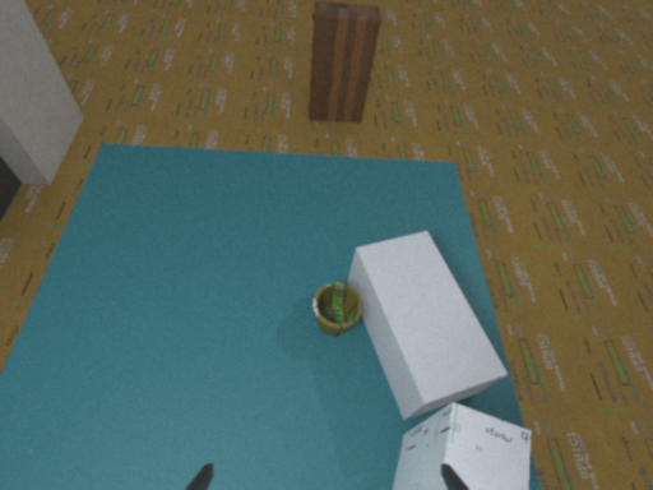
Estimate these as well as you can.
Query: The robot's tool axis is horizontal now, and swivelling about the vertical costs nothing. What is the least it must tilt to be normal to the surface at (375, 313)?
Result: 0°
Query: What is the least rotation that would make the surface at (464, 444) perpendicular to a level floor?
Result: 90°
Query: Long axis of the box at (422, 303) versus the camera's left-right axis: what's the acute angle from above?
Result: 72°
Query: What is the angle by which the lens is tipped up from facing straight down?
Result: 34°
